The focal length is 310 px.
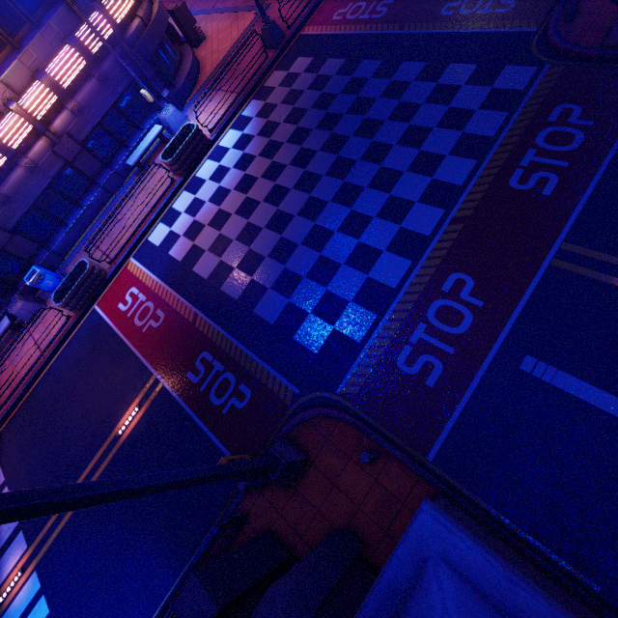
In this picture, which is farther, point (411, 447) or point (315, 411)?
point (315, 411)

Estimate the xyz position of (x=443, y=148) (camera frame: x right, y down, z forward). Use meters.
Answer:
(4.21, -5.02, 9.65)

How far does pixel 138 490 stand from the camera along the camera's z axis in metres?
3.92

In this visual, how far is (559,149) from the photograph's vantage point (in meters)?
8.25

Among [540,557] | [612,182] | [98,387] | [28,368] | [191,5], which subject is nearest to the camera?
[540,557]

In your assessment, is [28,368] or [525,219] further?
[28,368]

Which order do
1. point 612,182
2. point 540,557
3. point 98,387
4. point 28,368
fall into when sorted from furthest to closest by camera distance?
point 28,368 > point 98,387 > point 612,182 > point 540,557

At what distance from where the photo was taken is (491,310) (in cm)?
748

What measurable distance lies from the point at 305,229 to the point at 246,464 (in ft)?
24.4

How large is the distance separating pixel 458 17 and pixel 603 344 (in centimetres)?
1254

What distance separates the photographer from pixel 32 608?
370 inches

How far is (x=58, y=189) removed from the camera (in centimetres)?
1481

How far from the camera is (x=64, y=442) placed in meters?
11.4

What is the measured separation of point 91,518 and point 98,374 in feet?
15.8

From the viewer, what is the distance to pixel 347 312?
29.2ft

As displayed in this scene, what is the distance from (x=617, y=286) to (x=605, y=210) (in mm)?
1977

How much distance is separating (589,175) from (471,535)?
354 inches

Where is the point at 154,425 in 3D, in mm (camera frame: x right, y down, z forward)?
(-5027, 3798, 10086)

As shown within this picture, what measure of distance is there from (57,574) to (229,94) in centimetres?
2001

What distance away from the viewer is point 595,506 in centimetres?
566

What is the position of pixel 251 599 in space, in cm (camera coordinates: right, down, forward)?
(-103, 519, 553)

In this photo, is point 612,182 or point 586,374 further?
point 612,182

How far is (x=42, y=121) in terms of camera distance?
13.1 metres
